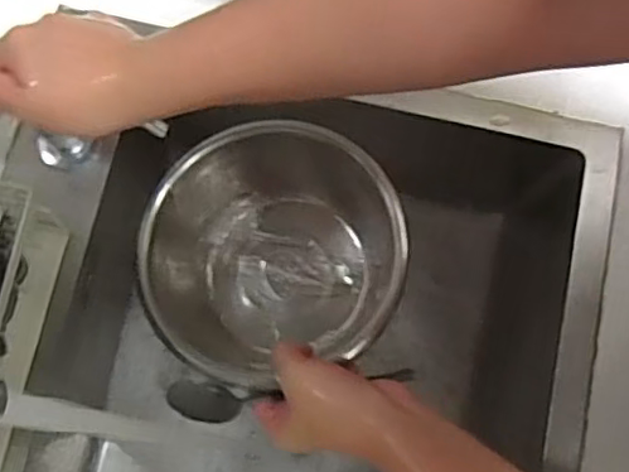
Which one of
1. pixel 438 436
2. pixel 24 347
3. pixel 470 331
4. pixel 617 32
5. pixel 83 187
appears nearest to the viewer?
pixel 617 32

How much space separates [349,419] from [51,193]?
271 mm

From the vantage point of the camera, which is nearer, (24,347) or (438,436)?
(438,436)

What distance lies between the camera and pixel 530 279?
673mm

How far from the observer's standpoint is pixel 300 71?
1.201ft

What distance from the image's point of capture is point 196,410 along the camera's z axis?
18.64 inches

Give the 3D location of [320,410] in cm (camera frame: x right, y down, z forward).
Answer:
(0.4, 10.9, 44.8)

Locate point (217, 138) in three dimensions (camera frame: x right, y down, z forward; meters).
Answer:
(-0.071, -0.071, 0.527)

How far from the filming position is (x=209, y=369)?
490 millimetres

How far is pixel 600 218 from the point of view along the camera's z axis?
0.556 m

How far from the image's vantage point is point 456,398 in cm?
67.2

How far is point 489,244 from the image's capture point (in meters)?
0.717

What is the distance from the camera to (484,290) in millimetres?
707

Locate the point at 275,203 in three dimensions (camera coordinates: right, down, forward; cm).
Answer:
(-3.3, -2.6, 59.7)

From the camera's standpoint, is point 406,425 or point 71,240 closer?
point 406,425

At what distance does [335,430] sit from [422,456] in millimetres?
58

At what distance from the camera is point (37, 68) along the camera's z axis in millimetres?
418

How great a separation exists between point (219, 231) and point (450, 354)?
253 mm

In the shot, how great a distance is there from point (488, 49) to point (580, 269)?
27.8cm

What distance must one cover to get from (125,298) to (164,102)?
310 millimetres

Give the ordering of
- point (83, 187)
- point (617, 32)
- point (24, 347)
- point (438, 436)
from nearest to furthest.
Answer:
point (617, 32)
point (438, 436)
point (24, 347)
point (83, 187)

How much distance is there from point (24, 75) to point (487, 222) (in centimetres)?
46.1

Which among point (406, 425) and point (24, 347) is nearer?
point (406, 425)
